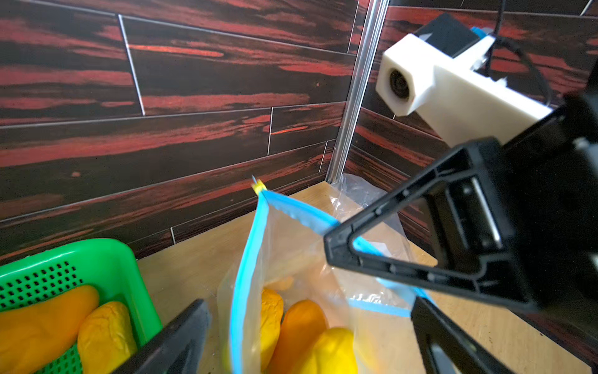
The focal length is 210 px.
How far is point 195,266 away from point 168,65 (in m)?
0.328

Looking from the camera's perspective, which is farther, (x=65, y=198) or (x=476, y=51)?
(x=65, y=198)

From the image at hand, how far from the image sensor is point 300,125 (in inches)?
21.05

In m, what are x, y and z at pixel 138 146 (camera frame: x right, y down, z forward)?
(-0.252, -0.060, 0.314)

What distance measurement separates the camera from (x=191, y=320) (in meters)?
0.081

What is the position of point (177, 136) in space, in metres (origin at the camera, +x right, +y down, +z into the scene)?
(-0.213, -0.082, 0.345)

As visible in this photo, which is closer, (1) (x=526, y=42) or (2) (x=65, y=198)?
(2) (x=65, y=198)

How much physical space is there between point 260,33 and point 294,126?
20.1 centimetres

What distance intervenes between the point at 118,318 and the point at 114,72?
0.296 meters

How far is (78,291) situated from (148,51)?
1.059ft

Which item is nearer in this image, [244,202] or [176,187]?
[176,187]

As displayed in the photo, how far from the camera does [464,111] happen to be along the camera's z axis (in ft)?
0.349

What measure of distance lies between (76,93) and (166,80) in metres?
0.096

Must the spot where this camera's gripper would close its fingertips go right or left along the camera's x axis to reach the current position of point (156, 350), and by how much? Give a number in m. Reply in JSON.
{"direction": "left", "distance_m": 0.047}

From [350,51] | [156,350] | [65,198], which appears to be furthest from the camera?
[350,51]

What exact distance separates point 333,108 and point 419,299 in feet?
1.850

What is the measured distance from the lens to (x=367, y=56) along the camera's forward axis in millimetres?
536

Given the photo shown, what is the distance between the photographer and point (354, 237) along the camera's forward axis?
9.8 cm

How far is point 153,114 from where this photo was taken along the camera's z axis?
30.8cm

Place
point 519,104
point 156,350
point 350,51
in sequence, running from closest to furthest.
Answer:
point 156,350, point 519,104, point 350,51

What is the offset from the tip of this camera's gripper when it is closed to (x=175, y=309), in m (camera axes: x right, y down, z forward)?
(-0.218, 0.136, 0.252)

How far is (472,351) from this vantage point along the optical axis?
0.211 ft

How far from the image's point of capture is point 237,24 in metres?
0.327

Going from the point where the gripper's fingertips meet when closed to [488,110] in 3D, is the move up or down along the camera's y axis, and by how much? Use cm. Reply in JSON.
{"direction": "up", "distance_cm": 8.5}

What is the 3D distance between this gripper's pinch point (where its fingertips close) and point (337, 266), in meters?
0.022

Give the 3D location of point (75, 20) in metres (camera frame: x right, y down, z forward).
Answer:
(-0.244, -0.167, 0.221)

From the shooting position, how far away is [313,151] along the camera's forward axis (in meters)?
0.629
